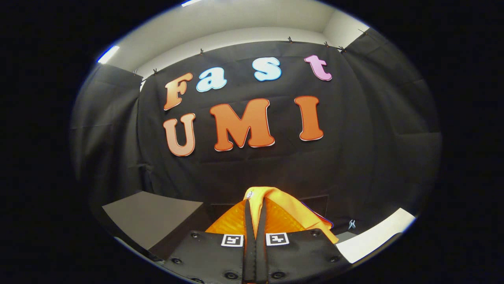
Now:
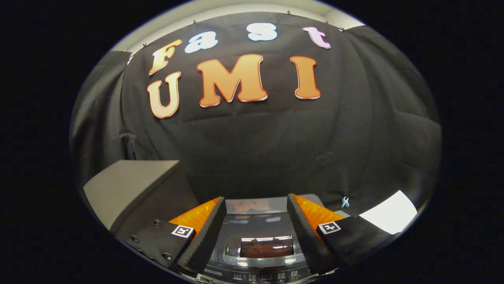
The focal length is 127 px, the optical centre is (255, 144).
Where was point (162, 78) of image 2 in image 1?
[178, 117]
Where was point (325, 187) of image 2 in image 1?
[333, 214]
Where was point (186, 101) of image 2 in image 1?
[201, 144]
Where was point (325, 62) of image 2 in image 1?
[327, 98]
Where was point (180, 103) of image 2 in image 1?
[196, 146]
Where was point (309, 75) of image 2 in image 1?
[312, 116]
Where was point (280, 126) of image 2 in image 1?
[287, 167]
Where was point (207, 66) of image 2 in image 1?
[219, 110]
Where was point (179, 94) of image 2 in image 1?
[194, 136]
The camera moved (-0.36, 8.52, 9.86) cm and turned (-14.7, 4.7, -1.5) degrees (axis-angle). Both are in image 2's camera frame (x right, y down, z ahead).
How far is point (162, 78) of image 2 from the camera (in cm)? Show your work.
Same point in image 1: (178, 117)
Lens distortion: too large to triangulate
Depth by eye ≈ 56.8 cm
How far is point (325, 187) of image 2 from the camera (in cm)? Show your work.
Same point in image 1: (333, 214)
Lens distortion: too large to triangulate
Depth by eye ≈ 87.0 cm
